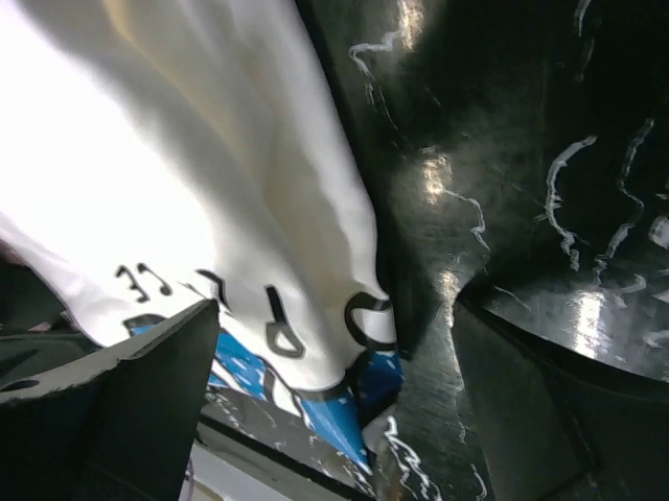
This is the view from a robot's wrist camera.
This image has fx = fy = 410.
[request] Say whether the spot at (592, 384) sits closer to the lens than the spot at (351, 186) does. (Y/N)
[reply] Y
[request] Say how far the spot at (260, 446) is from the spot at (592, 384). A rough figure will do.
[reply] The distance from the spot at (260, 446) to the spot at (592, 384) is 18 inches.
[request] what is distance of the spot at (598, 24) to the camera
A rough figure will do.
[reply] In camera coordinates, the spot at (598, 24) has a depth of 3 inches.
[request] does the camera sit more than 2 inches from the spot at (475, 183)
(Y/N)
[reply] Y
[request] I'd like the distance from the camera to the spot at (352, 102). A rough figure will do.
[reply] Relative to the camera, the spot at (352, 102) sits at a depth of 5 inches.
